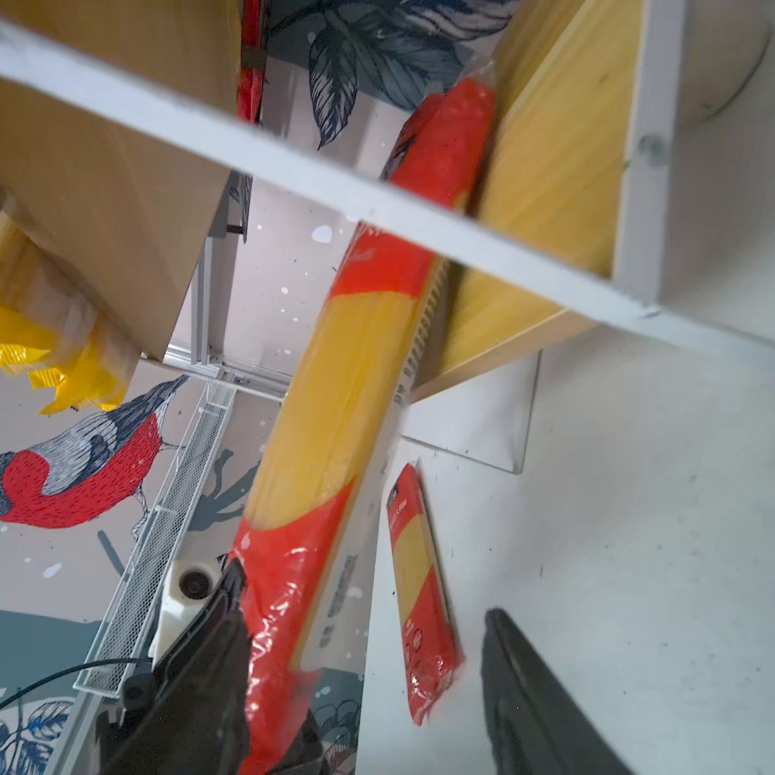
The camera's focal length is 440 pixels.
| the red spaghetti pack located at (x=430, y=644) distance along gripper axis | 215 mm. |
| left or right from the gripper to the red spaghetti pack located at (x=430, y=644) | Right. |
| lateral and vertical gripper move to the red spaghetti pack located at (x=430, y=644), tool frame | Right 67 mm; down 327 mm. |
